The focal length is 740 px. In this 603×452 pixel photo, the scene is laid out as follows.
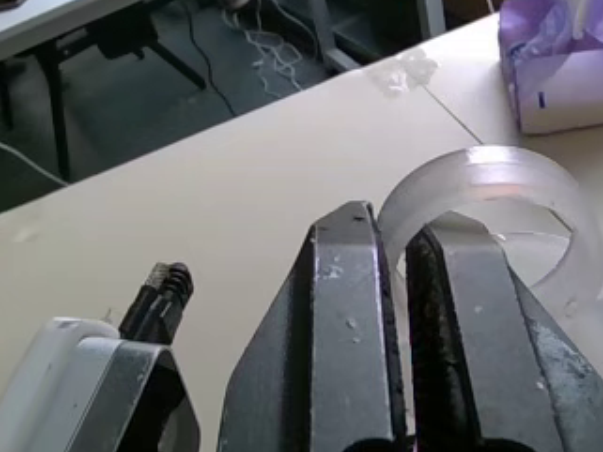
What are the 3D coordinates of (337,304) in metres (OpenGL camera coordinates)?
(0.003, -0.007, -0.071)

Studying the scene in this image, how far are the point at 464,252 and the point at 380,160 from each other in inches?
17.57

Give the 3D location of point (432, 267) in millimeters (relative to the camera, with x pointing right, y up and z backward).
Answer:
(14, -4, -80)

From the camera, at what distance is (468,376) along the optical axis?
0.065 meters

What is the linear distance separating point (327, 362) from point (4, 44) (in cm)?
116.4

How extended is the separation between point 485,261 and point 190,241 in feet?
1.468

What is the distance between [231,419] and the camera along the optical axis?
0.211ft

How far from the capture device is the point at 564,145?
0.470 metres

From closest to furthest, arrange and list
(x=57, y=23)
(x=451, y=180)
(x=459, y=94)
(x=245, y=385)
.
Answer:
(x=245, y=385), (x=451, y=180), (x=459, y=94), (x=57, y=23)

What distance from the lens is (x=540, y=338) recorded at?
2.73 inches

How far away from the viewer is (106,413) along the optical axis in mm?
131

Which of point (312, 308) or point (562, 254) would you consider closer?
point (312, 308)

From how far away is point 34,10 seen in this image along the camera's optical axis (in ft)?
3.685

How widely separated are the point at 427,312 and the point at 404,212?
26 mm

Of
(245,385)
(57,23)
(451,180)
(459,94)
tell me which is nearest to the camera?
(245,385)

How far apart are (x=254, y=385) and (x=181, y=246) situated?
0.455 meters

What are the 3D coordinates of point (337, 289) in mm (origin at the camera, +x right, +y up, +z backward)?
(3, -6, -73)

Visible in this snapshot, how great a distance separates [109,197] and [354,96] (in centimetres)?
21.2

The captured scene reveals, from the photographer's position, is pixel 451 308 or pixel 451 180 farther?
pixel 451 180

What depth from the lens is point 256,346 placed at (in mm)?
71

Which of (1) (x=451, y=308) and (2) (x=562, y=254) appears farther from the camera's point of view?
(2) (x=562, y=254)

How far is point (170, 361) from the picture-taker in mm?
148

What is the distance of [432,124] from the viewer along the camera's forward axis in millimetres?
534
